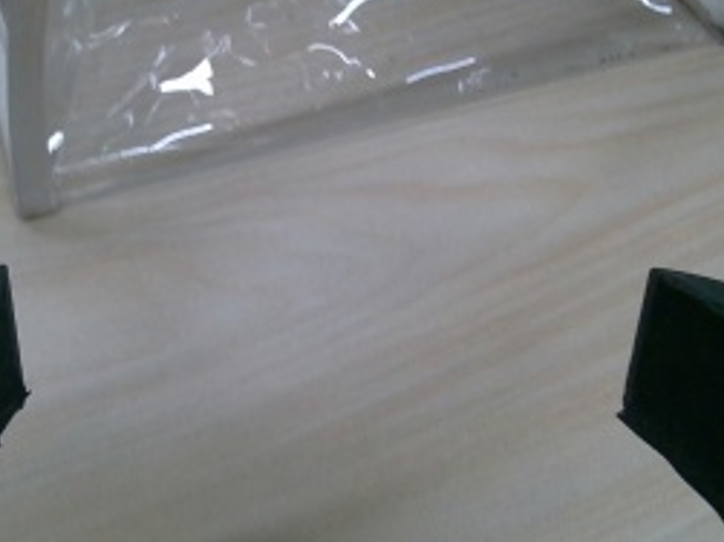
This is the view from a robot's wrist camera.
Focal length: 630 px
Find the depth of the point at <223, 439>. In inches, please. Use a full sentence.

From where the picture was taken, the point at <223, 439> is about 5.6 inches away.

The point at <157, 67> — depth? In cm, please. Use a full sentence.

Measured from the camera, the point at <157, 67> is 19.4 centimetres away.

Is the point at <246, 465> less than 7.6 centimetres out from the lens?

nope

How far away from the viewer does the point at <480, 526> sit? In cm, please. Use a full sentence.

The point at <480, 526> sits 14.5 centimetres from the camera.

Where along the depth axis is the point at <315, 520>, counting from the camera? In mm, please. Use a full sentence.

The range from the camera to the point at <315, 520> is 138 millimetres.

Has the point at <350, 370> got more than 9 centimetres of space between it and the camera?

yep

